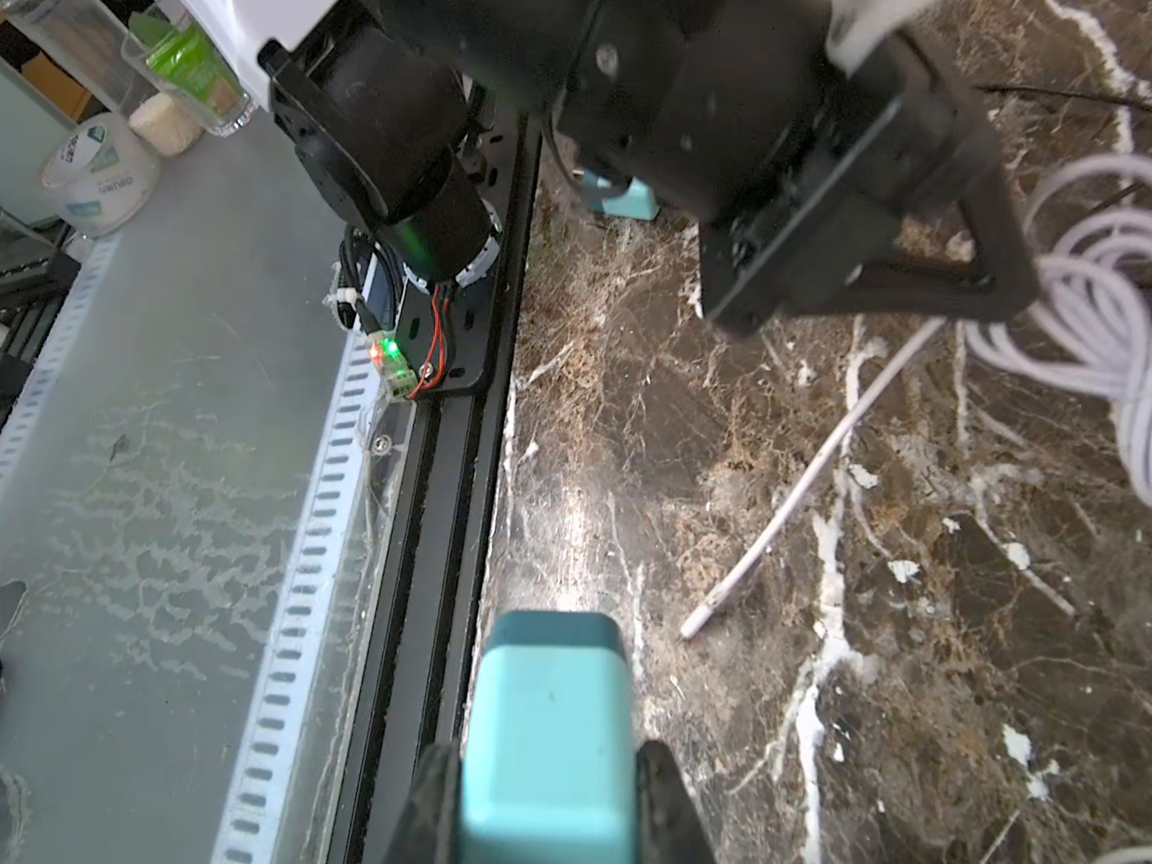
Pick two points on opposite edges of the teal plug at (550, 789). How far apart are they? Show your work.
True span ≈ 2.3 cm
Edge pixels: (460, 789), (635, 789)
Span in pixels = 635 - 460 = 175 px
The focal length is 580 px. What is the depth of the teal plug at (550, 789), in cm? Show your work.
Distance from the camera = focal length × true span / span in pixels = 580 × 2.3 / 175 = 7.6 cm
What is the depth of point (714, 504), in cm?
27.2
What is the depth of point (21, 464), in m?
0.488
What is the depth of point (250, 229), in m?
0.503
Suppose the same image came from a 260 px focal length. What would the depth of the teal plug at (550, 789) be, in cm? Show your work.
Distance from the camera = focal length × true span / span in pixels = 260 × 2.3 / 175 = 3.4 cm
